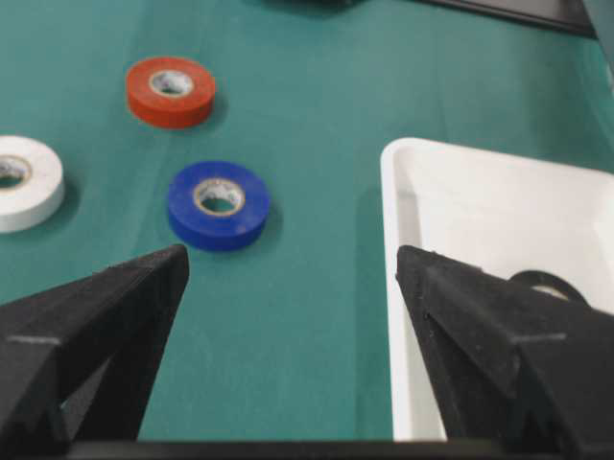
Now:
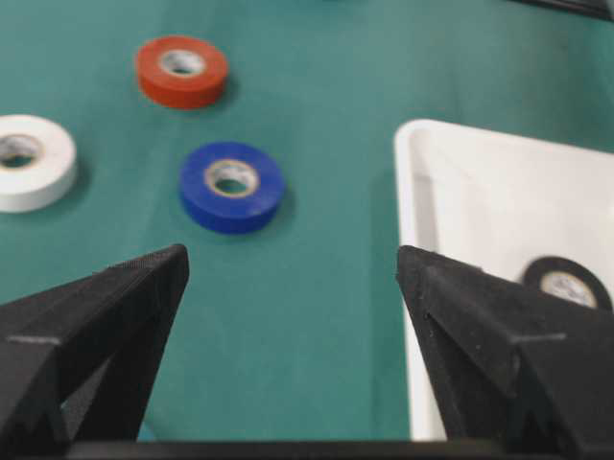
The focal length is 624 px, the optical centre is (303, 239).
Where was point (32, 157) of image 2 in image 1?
[21, 178]
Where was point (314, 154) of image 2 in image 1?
[300, 172]
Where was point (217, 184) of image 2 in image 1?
[204, 203]
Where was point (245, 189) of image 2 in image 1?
[231, 207]
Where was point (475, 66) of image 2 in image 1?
[460, 84]
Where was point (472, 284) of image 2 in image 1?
on the gripper
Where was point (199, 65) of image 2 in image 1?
[187, 85]
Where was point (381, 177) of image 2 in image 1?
[366, 194]
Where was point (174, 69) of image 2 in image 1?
[163, 89]
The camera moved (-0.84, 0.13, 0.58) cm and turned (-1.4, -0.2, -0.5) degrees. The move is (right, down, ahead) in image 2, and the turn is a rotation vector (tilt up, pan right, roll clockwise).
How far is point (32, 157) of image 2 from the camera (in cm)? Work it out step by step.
In image 1: (21, 178)
Lens distortion: small
With the camera's turn undone = (21, 178) rotated by (1.4, 0.2, 0.5) degrees = (23, 160)
Disparity in x = 23 - 32 = -9 px, too small to triangulate
Depth by eye ~ 43.9 cm
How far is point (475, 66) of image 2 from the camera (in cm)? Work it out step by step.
In image 1: (460, 84)
Lens distortion: small
With the camera's turn undone = (460, 84) rotated by (1.4, 0.2, 0.5) degrees = (465, 69)
Disparity in x = 465 - 475 = -10 px
Pixels from centre = 465 - 303 = 162 px
Depth = (focal length * move right - pixels from centre * move ahead) / disparity = (624 * (-0.84) - 162 * 0.58) / (-10) = (-524.16 - 93.96) / (-10) = -618.12 / (-10) = 61.8 cm
